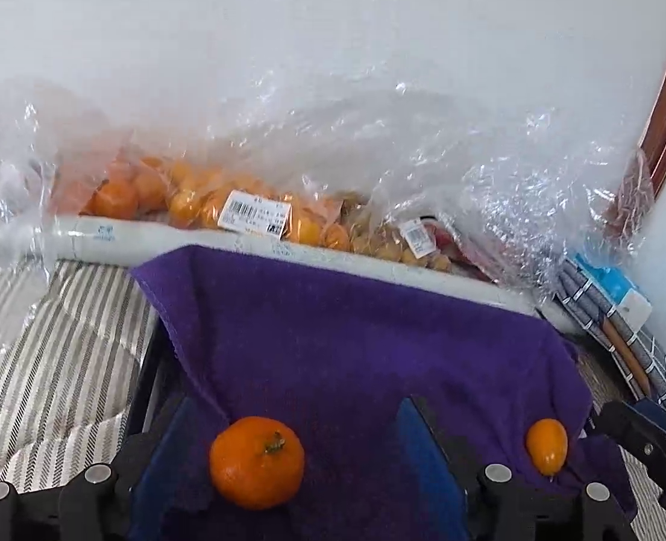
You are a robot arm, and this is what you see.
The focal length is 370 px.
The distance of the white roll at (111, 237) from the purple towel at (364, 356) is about 0.20 m.
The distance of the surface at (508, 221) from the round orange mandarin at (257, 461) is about 0.34 m.
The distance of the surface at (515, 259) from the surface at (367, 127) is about 0.20 m.
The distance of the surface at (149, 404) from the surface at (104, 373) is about 0.05 m.
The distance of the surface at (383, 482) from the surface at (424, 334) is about 0.13 m.
